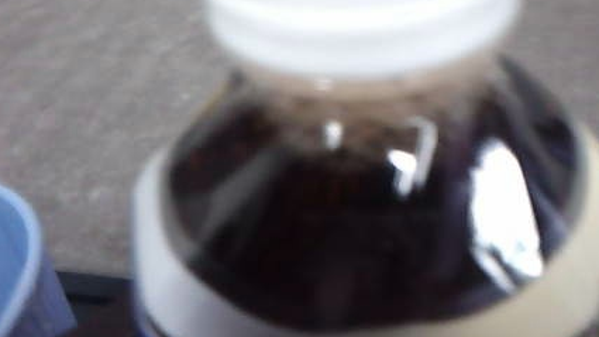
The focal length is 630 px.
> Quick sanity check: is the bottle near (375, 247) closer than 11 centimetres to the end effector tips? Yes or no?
yes
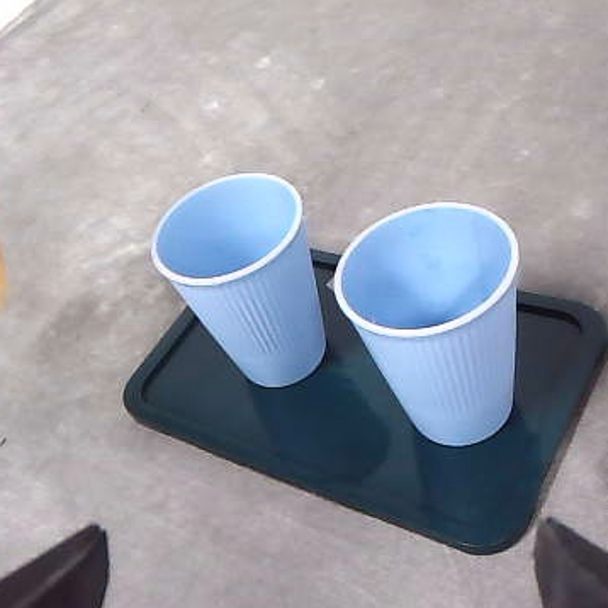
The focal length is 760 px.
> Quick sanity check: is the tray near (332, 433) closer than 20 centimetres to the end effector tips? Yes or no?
no
